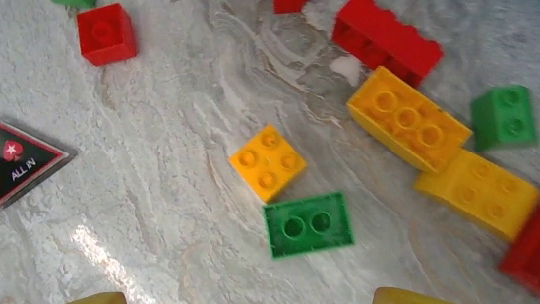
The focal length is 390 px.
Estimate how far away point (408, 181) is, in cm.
23.7
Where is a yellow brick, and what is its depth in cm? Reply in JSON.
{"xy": [425, 136], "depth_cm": 22.2}
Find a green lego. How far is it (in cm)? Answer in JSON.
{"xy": [307, 224], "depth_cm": 22.4}
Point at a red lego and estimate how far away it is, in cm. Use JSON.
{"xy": [368, 30], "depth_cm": 22.3}
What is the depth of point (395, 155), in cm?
24.1
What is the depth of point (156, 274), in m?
0.248
